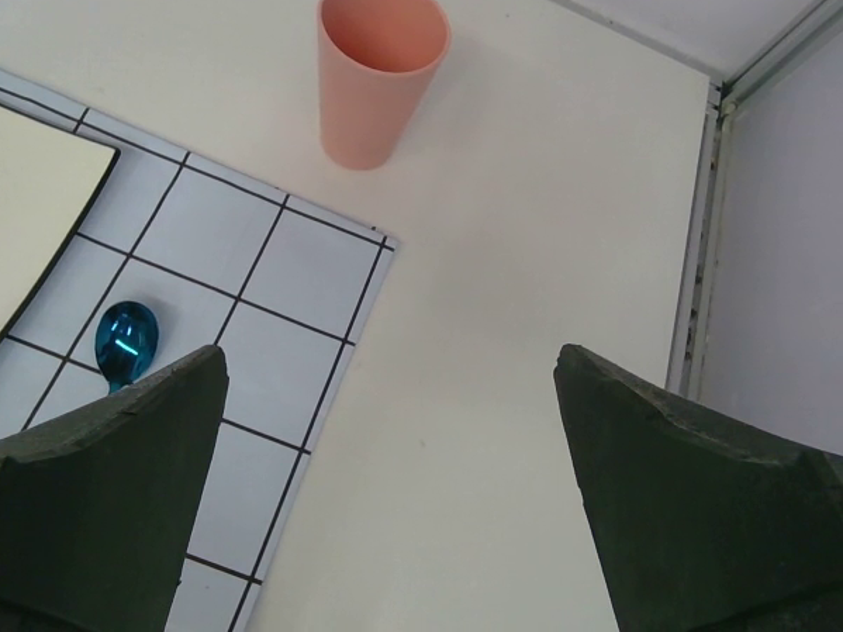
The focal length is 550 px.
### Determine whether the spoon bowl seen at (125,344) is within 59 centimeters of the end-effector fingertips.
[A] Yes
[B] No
A

